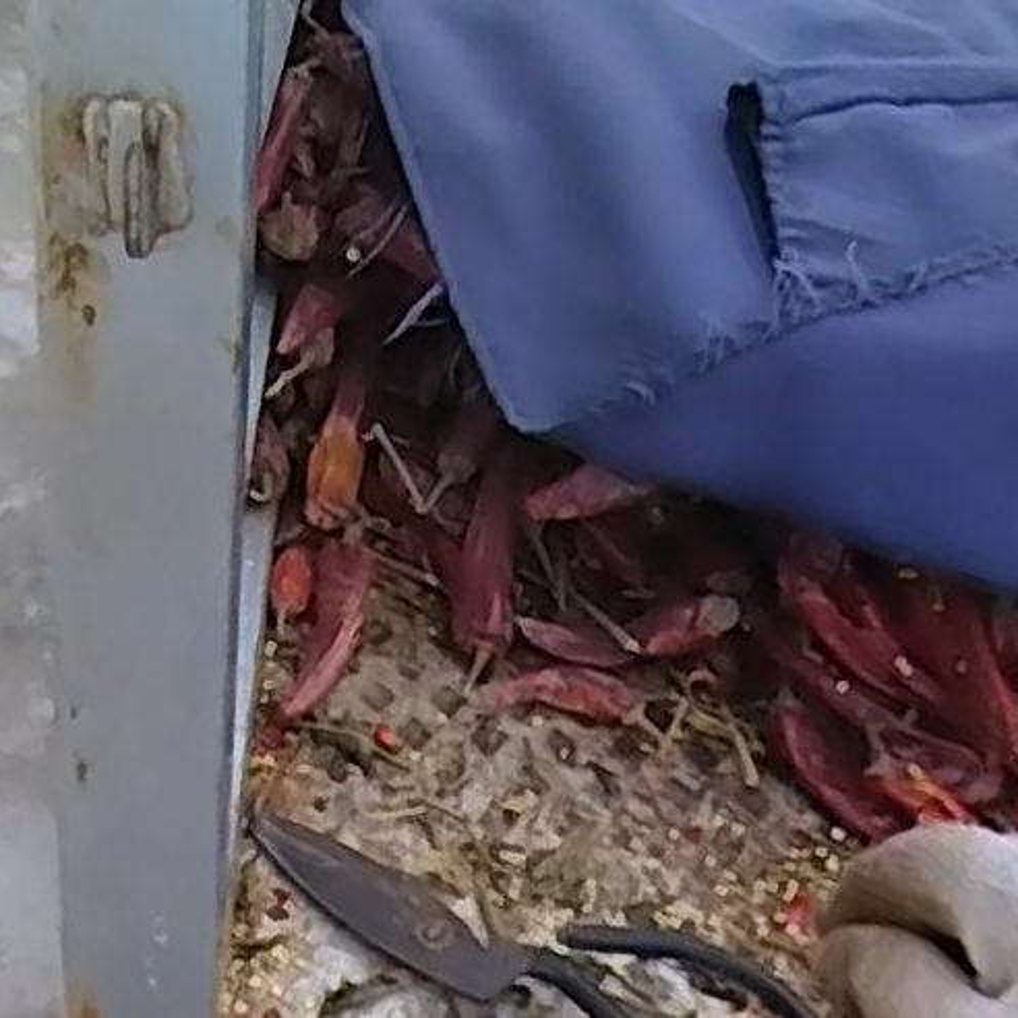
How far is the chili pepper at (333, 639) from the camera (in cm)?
53.1
